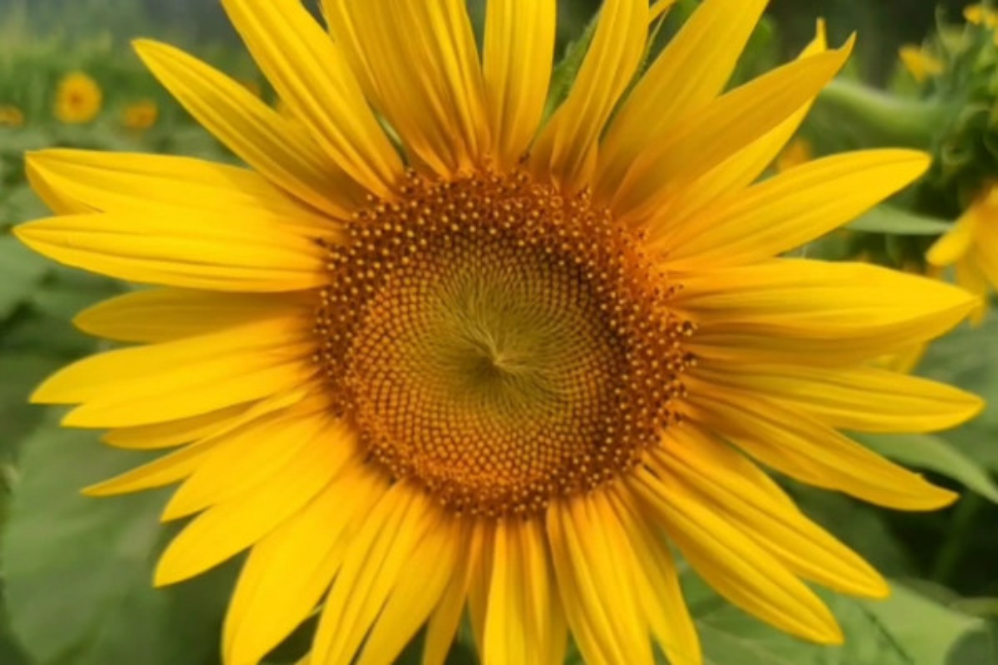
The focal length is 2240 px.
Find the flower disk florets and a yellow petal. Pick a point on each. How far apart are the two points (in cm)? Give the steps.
Flower disk florets: at (499, 341), depth ≈ 53.3 cm
Yellow petal: at (183, 250), depth ≈ 48.9 cm
Gap in the image plane ≈ 7.2 cm
Depth gap = 53.3 − 48.9 = 4.4 cm
Total distance = √(gap in the image plane² + depth gap²) = √(7.2² + 4.4²) = 8.4 cm
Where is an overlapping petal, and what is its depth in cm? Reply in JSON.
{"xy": [251, 130], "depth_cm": 49.4}
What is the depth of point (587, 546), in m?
0.524
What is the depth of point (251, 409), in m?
0.518
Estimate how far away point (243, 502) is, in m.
0.509
